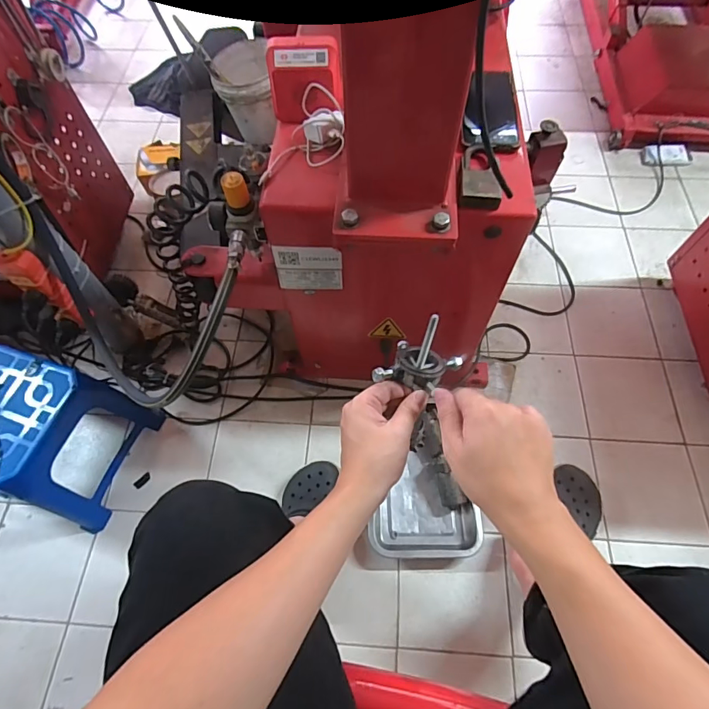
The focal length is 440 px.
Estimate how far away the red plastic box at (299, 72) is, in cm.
59.2
